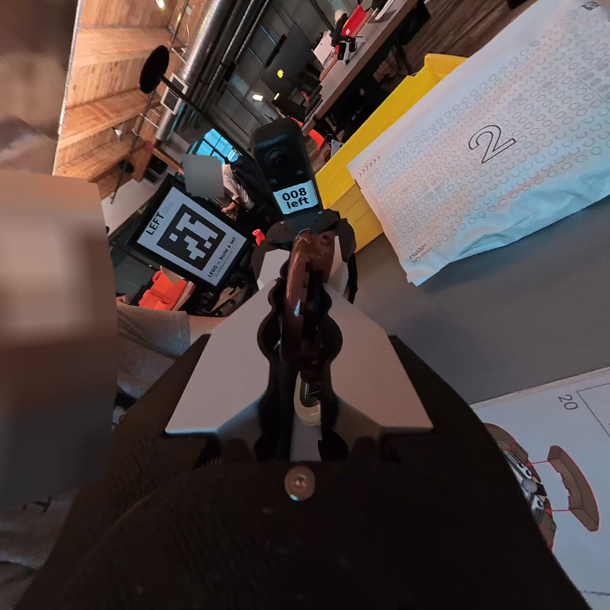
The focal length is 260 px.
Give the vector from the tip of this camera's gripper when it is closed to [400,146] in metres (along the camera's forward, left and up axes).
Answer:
(0.160, -0.118, 0.181)

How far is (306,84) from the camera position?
135.46 inches

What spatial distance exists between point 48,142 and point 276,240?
12.794ft

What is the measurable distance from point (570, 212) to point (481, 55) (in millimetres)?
196

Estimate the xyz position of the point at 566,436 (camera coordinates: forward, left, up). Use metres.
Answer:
(0.159, -0.162, -0.081)

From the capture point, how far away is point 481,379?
0.209 metres

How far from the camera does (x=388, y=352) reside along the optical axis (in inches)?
3.39

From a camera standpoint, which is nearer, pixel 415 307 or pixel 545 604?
pixel 545 604

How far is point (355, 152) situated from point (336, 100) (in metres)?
1.098

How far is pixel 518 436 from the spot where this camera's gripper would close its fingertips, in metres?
0.181

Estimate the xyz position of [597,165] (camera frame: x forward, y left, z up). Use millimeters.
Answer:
(197, -225, 107)

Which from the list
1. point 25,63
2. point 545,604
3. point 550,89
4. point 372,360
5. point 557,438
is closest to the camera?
point 545,604

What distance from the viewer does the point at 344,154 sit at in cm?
52.2

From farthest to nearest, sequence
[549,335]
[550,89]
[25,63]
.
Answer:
[25,63], [550,89], [549,335]

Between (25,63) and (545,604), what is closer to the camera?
(545,604)

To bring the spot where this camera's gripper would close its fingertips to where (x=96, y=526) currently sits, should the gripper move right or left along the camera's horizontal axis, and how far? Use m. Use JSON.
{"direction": "left", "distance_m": 0.037}

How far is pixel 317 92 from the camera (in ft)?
5.876

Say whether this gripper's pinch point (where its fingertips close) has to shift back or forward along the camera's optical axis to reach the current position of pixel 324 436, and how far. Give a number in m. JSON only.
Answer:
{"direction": "forward", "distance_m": 0.141}

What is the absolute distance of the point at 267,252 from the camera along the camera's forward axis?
234mm

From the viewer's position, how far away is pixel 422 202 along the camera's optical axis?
28.4 centimetres

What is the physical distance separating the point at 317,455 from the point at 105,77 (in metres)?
6.815

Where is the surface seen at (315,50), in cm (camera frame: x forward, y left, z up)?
(324.0, -12.7, 322.0)

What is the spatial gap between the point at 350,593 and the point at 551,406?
207 millimetres

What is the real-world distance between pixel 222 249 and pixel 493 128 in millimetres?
767

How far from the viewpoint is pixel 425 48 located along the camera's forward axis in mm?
3072

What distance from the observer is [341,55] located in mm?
1632

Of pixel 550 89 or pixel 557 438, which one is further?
pixel 550 89
